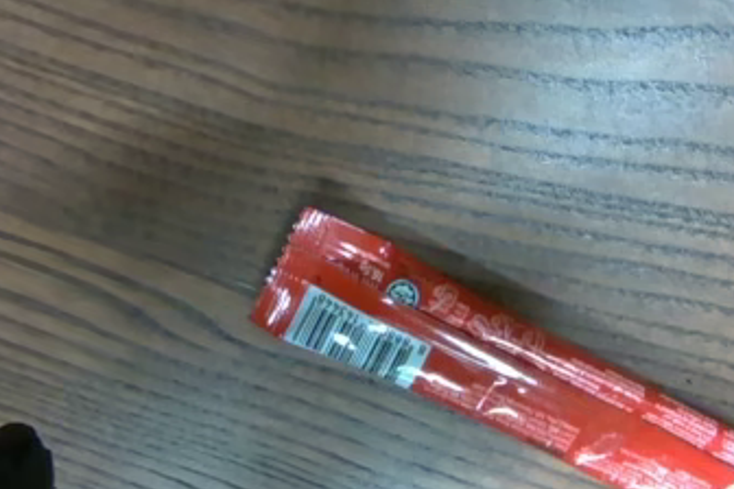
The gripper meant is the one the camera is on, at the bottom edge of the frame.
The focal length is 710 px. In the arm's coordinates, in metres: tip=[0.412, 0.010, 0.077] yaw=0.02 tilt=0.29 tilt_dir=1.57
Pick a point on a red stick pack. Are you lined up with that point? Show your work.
Red stick pack: pixel (357, 302)
Going straight down, the gripper lands at: (409, 307)
Offset right in the picture ≈ -0.013 m
Offset up in the picture ≈ 0.001 m
Picture right, in the arm's axes = (cos(yaw), sin(yaw)) = (cos(0.02), sin(0.02)) = (1.000, 0.020)
Picture up, in the arm's axes = (-sin(yaw), cos(yaw)) = (-0.020, 1.000)
Move = offset right × picture right + offset up × picture up = -0.013 × (1.000, 0.020) + 0.001 × (-0.020, 1.000) = (-0.013, 0.001) m
New position = tip + move = (0.412, 0.010) + (-0.013, 0.001) = (0.399, 0.011) m
Length of the move = √((-0.013)² + 0.001²) = 0.013 m
Lined up (within 0.02 m)? 0.013 < 0.02, so yes
